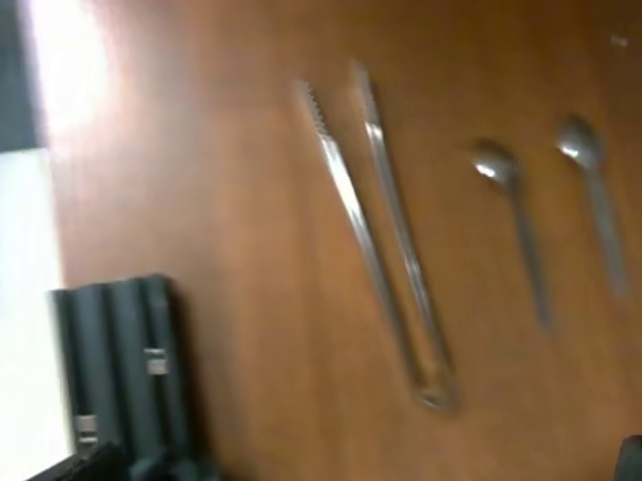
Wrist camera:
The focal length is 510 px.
- What distance lies between the small spoon seen at (496, 164) and the tips of the gripper? Measure in cm.
= 29.2
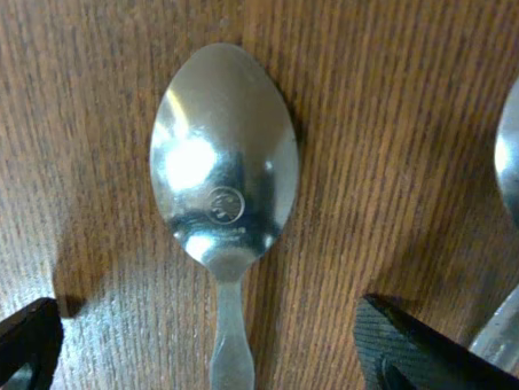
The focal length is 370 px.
- What distance lies between the metal spoon seen at (223, 139) and the tips of the gripper? Measure in cm.
= 4.9
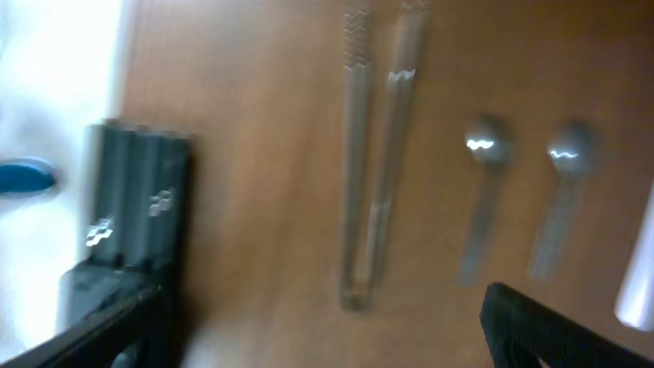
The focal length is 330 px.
- What distance lies between the small spoon seen at (570, 146) and the tips of the gripper? Measure in cm.
= 25.9
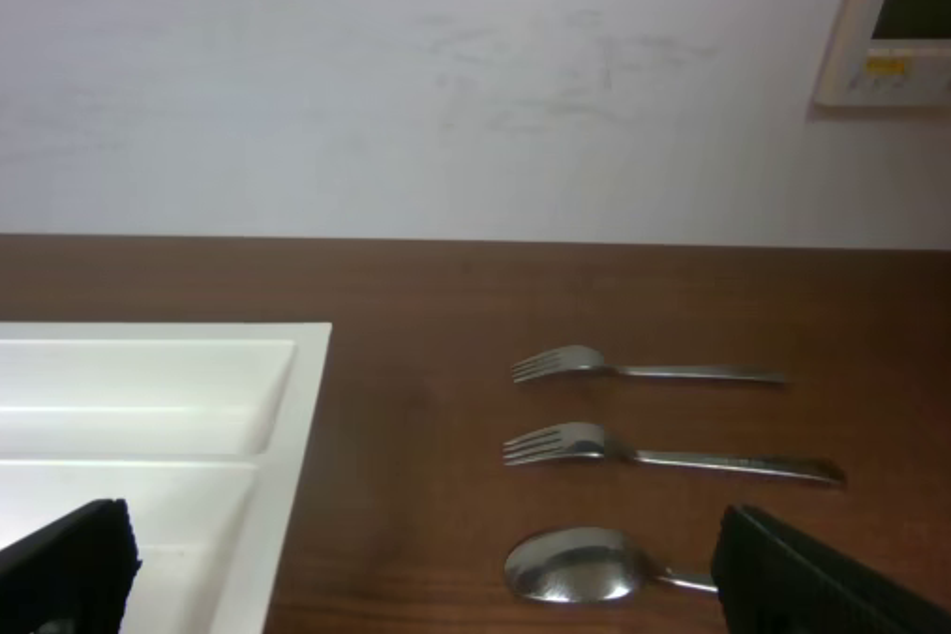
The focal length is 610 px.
- What distance lies between the spoon and the tips of the gripper? Measure in cm.
= 22.3
